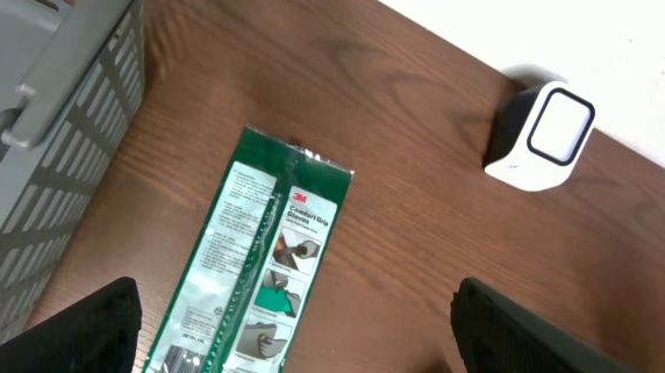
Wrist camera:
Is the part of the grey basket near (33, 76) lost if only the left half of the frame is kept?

no

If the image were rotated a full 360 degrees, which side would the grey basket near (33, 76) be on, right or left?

left

